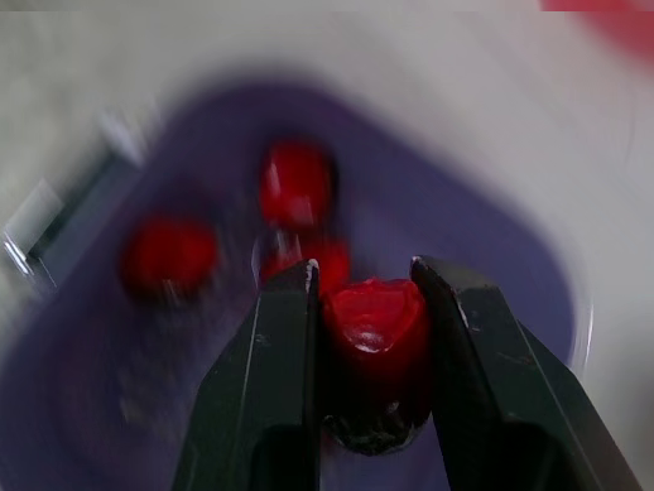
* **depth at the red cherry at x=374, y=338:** 7 centimeters
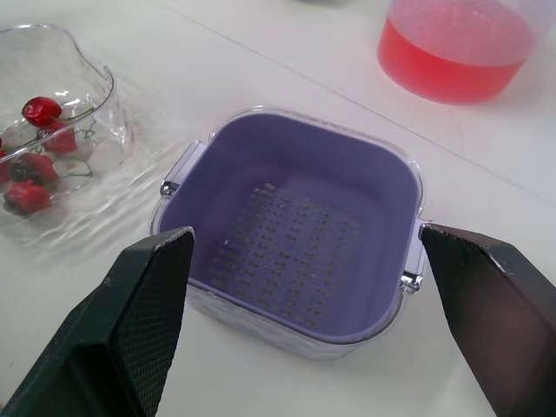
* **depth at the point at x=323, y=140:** 24 centimeters
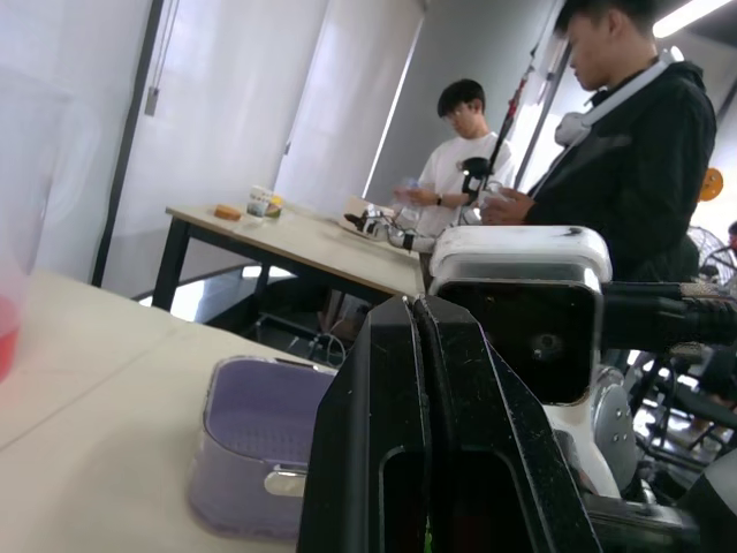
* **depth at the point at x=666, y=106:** 87 centimeters
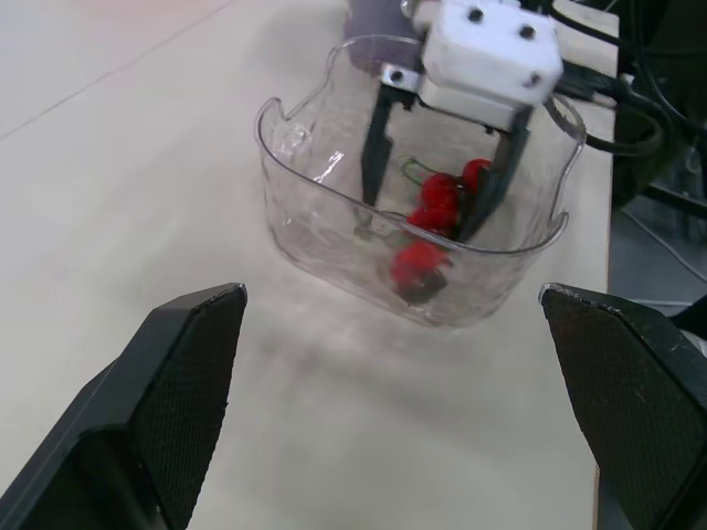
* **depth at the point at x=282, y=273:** 24 centimeters
